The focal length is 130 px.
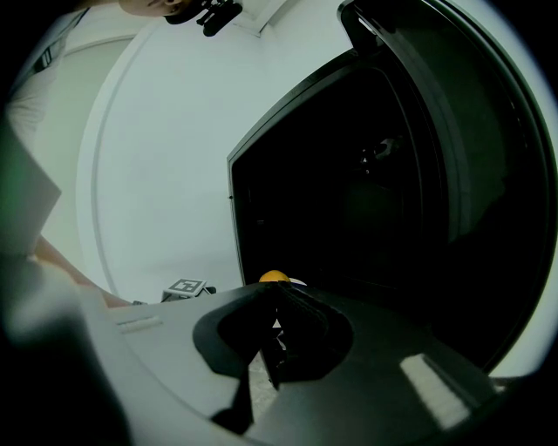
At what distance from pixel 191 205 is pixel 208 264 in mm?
263

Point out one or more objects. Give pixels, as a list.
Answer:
- orange (274, 277)

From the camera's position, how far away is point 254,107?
1.963 ft

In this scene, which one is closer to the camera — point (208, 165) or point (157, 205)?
point (157, 205)

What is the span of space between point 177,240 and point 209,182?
0.274 meters

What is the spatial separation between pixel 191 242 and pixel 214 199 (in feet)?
0.669

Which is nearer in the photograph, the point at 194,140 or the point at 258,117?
the point at 194,140

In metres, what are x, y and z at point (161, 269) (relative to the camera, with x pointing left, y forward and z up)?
(0.473, 0.405, -0.197)

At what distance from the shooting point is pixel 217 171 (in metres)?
0.524

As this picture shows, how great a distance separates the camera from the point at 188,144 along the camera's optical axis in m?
0.441

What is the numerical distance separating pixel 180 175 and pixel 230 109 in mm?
421

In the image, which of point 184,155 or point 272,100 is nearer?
point 184,155

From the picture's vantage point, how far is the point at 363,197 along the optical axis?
33.1 centimetres

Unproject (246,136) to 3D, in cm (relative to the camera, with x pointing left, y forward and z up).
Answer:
(6.0, 20.9, 15.1)

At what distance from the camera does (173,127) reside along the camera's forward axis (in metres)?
0.391

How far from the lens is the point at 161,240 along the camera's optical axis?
1.339 ft

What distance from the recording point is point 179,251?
0.449 meters

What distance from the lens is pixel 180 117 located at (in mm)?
399
